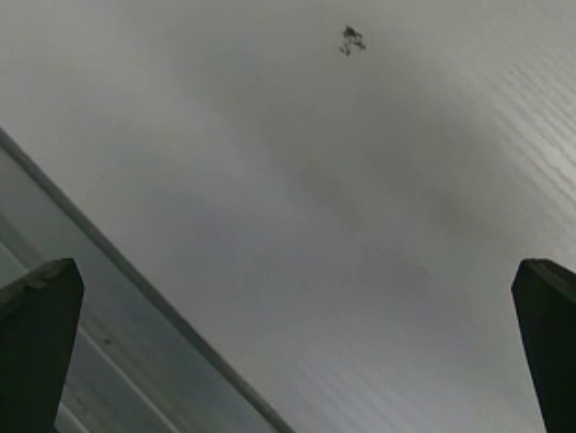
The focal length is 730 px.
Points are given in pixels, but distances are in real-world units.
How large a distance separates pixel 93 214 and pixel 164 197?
29 mm

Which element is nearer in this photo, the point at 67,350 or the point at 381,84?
the point at 67,350

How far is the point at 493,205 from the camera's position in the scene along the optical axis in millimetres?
241

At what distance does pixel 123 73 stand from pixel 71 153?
37mm

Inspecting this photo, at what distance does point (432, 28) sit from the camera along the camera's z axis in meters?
0.241

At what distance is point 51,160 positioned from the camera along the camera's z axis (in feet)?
0.920

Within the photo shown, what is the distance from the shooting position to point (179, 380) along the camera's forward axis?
0.932ft

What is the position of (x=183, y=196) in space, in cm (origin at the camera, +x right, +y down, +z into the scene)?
(-3.8, -0.8, 26.8)

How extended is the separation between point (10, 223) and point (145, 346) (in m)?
0.076

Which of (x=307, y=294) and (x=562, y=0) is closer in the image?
(x=562, y=0)

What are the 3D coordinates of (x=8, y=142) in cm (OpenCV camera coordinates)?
(-11.1, -3.0, 29.0)

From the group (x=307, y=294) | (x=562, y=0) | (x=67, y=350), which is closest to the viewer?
(x=67, y=350)

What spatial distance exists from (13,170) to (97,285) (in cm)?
5.9

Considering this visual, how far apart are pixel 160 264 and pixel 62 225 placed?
0.050m

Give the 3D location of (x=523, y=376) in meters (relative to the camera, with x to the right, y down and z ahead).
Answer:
(0.078, 0.053, 0.243)

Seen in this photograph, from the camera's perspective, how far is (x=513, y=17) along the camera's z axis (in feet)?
0.768

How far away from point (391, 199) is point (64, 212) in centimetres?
13.2

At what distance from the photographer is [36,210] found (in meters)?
0.297

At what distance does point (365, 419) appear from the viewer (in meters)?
0.258

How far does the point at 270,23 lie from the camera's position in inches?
10.02

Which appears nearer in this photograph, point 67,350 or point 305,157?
point 67,350

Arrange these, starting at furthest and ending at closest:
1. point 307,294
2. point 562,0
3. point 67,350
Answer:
point 307,294
point 562,0
point 67,350

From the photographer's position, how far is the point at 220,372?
27.8cm
